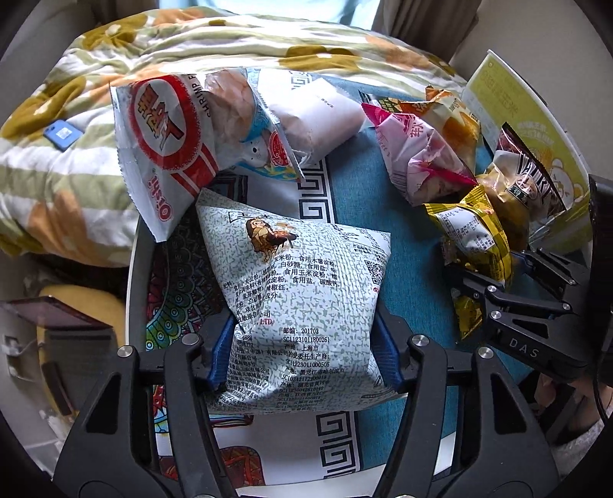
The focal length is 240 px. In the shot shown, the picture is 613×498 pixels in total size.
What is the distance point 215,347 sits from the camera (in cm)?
7.4

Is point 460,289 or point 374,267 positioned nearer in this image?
point 374,267

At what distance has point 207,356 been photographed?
0.070 metres

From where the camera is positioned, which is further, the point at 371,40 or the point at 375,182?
the point at 371,40

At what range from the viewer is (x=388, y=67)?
26.43 inches

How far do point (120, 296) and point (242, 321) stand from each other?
57.3 centimetres

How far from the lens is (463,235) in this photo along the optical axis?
5.73 inches

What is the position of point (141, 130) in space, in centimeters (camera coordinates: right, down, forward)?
(-8.4, -5.4, 9.0)

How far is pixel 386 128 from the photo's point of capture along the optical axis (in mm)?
161

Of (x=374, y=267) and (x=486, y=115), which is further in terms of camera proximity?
(x=486, y=115)

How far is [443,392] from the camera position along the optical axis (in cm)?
5.0

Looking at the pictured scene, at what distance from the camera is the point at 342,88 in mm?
250

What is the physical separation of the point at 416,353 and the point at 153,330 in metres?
0.132

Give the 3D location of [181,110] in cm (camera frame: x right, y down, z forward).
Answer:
(-6.1, -6.1, 9.1)

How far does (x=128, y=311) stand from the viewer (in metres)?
0.089

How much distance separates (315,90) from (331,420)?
0.858 feet

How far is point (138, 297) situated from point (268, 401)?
0.086m

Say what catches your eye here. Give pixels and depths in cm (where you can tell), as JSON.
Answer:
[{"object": "floral quilt", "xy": [69, 168]}, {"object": "speckled white bag", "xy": [302, 306], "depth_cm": 8.5}]
